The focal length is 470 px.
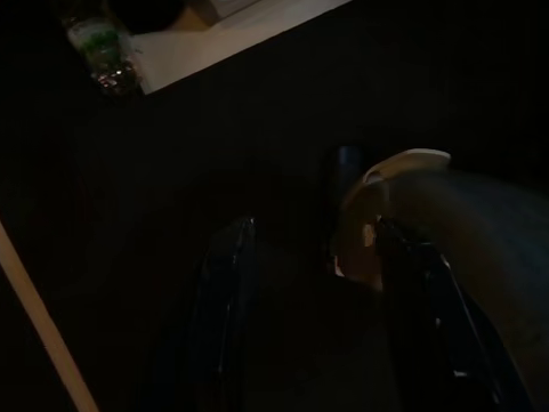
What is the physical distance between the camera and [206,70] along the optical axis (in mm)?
702

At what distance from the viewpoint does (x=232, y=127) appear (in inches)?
28.40

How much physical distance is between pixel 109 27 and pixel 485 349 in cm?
69.1

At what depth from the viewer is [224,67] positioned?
0.704 metres

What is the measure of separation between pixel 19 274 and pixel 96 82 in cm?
33.5

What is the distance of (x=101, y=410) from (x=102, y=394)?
0.091 ft

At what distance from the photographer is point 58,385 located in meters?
0.790

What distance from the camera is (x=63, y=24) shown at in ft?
2.098

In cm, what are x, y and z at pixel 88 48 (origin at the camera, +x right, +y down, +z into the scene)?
(-25.9, -22.0, 64.2)

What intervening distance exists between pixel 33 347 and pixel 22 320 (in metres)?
0.049

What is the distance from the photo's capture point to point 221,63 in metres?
0.702

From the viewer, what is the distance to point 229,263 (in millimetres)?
86

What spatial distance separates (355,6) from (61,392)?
2.574 ft

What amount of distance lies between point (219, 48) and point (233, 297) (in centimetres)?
66.8

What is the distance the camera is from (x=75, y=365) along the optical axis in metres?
0.785

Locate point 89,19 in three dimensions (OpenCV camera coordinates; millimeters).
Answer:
(-257, -258, 637)

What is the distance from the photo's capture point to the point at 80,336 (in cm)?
77.9

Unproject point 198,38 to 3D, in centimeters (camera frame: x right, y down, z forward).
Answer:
(-11.5, -25.2, 68.8)
